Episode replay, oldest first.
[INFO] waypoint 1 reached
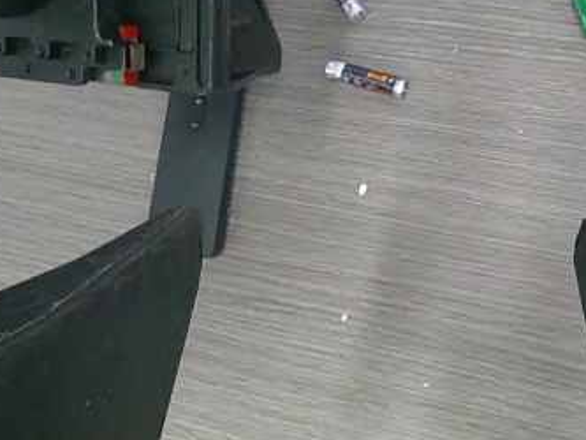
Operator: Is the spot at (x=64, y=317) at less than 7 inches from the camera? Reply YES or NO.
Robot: YES.
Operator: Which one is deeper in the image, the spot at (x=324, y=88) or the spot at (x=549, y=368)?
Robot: The spot at (x=324, y=88) is the more distant one.
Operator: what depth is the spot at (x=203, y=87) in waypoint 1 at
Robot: The depth is 9.4 inches.
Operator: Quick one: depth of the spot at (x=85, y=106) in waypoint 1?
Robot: It's about 15.6 inches away.
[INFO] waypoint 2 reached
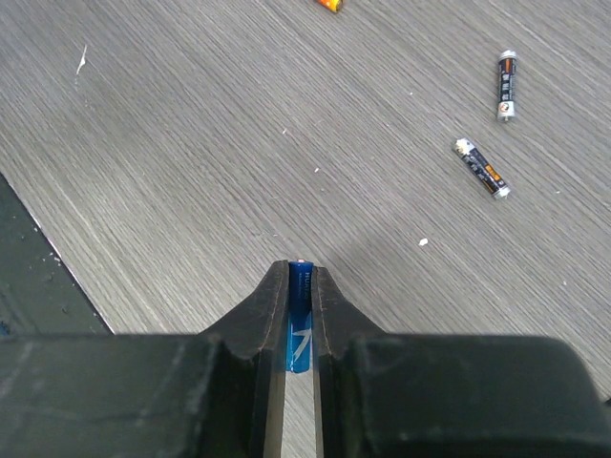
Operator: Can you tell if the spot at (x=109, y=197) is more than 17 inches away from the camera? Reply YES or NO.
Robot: NO.
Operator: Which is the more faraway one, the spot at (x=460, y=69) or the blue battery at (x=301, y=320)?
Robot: Farther: the spot at (x=460, y=69)
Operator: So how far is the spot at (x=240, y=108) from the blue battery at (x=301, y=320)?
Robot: About 6.6 inches, straight-line.
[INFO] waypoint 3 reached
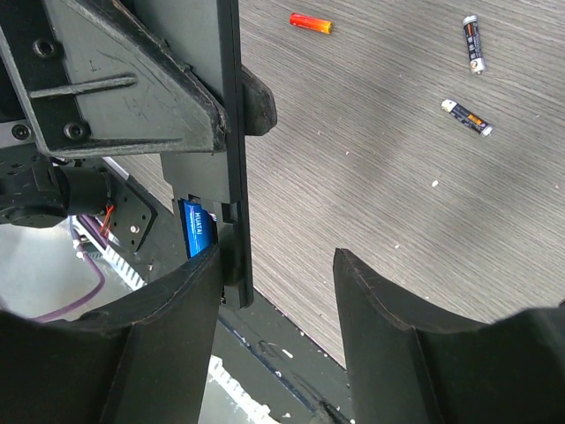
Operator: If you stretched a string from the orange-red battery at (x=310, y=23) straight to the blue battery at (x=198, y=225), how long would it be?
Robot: ~10.1 inches
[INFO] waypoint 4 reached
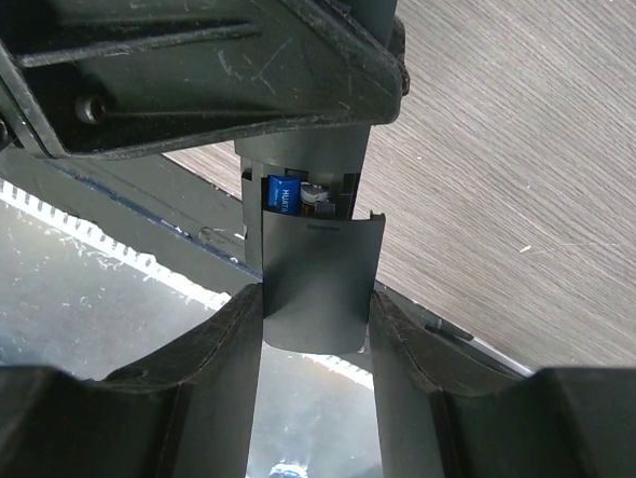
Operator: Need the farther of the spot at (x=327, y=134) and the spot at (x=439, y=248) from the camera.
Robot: It would be the spot at (x=439, y=248).
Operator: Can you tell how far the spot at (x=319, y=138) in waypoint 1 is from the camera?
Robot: Depth: 13.8 inches.
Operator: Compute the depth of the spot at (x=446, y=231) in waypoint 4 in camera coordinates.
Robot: Estimated at 12.3 inches.
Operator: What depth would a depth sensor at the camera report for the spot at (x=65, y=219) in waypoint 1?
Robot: Around 15.4 inches.
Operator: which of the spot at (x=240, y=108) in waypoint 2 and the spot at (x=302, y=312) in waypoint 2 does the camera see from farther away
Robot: I'd go with the spot at (x=240, y=108) in waypoint 2.
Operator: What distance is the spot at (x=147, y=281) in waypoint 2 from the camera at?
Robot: 9.7 inches, roughly.
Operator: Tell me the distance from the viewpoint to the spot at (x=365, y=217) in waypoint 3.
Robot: Around 12.3 inches.
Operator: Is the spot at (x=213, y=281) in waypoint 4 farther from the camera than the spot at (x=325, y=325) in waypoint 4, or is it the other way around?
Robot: The spot at (x=213, y=281) in waypoint 4 is the farther one.
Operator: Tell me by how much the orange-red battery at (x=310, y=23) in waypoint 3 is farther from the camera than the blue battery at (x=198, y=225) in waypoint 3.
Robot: 6.9 inches farther.
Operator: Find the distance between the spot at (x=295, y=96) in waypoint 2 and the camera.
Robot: The camera is 9.8 inches from the spot at (x=295, y=96) in waypoint 2.
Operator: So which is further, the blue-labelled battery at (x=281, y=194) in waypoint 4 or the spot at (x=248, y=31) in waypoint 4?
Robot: The blue-labelled battery at (x=281, y=194) in waypoint 4 is deeper.
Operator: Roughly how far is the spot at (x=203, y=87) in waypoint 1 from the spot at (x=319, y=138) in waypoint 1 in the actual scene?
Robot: Around 4.7 inches.
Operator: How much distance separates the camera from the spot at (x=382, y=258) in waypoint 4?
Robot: 13.4 inches from the camera.
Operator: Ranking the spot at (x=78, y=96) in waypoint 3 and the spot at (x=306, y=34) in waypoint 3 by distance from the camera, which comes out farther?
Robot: That would be the spot at (x=306, y=34) in waypoint 3.
